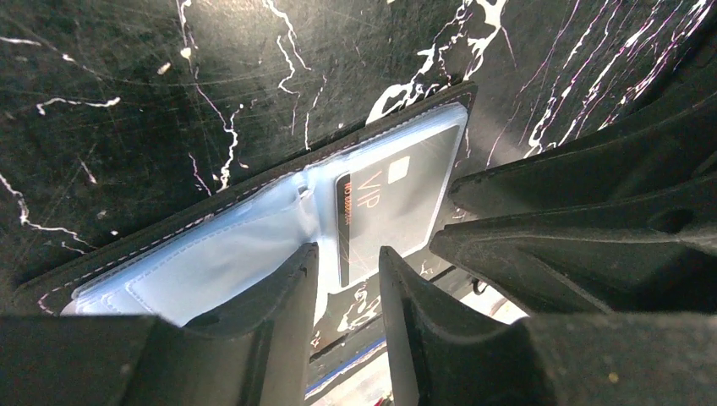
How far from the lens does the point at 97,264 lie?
93mm

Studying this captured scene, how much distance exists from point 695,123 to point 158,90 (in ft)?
0.533

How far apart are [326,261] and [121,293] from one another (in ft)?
0.260

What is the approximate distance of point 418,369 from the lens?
63mm

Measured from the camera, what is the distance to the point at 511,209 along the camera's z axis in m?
0.169

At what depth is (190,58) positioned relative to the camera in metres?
0.075

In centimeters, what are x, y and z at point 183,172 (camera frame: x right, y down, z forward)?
(-4.3, -0.9, 9.4)

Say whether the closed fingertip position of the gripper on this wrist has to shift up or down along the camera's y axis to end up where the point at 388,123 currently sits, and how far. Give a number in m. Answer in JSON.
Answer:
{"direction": "up", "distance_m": 0.047}

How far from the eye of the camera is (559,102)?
219 millimetres

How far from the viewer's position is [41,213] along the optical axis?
3.11 inches

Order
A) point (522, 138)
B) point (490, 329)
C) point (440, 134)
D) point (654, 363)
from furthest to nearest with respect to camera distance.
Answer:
point (522, 138) > point (440, 134) > point (490, 329) > point (654, 363)

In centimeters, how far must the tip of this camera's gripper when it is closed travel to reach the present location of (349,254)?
1.4

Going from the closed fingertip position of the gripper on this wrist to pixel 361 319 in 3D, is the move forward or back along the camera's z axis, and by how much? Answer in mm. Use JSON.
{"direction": "forward", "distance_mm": 134}

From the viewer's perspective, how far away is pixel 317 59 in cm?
9.5

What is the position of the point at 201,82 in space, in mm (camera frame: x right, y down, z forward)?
(-33, -27, 80)

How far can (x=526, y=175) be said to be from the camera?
157 mm

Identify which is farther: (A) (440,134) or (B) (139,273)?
(A) (440,134)

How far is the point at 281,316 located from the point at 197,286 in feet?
0.169

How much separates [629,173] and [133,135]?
16.5 centimetres

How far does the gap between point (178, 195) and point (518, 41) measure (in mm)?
139

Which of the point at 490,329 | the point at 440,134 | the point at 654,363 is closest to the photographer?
the point at 654,363

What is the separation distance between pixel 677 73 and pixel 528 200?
1.027 feet

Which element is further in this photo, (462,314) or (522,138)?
(522,138)

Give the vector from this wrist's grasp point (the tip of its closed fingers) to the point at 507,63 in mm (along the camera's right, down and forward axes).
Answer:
(68, -78, 3)

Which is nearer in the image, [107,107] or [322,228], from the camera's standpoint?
[107,107]

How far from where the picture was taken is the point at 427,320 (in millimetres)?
72

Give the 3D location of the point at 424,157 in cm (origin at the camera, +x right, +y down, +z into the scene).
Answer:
(2.8, -1.9, 14.2)
